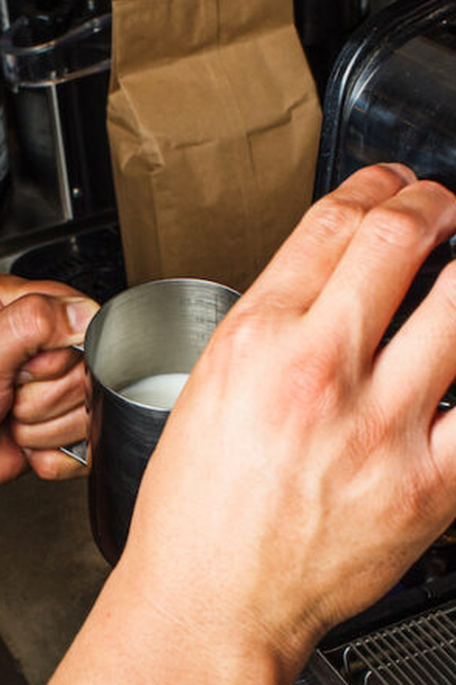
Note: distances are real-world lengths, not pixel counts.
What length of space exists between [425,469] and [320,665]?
0.19 meters

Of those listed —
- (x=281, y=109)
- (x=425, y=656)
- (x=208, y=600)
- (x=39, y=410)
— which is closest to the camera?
(x=208, y=600)

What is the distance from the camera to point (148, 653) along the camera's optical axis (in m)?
0.51

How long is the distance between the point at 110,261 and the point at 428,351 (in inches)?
31.1

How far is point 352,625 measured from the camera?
720mm

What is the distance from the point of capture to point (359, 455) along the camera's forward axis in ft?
1.71

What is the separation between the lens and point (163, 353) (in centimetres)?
74

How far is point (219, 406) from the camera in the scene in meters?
0.52

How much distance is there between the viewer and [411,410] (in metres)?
0.52

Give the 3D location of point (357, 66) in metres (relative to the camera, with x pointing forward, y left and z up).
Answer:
(0.69, -0.07, 0.14)

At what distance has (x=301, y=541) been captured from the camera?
20.7 inches

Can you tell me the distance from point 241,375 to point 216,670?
0.12 metres

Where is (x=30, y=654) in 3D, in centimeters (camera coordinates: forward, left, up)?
(94, 14, -22)

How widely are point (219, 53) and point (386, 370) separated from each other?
56 cm

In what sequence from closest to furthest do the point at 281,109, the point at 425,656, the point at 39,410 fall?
the point at 425,656
the point at 39,410
the point at 281,109

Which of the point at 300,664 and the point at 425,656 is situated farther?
the point at 425,656

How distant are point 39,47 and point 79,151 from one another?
5.9 inches

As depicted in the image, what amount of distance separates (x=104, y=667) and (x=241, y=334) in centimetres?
14

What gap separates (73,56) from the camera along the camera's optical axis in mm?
1259

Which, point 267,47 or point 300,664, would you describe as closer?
point 300,664

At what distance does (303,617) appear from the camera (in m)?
0.54

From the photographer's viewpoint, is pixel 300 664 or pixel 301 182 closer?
pixel 300 664

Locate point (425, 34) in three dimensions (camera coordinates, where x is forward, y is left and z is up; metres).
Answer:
(0.68, -0.10, 0.15)
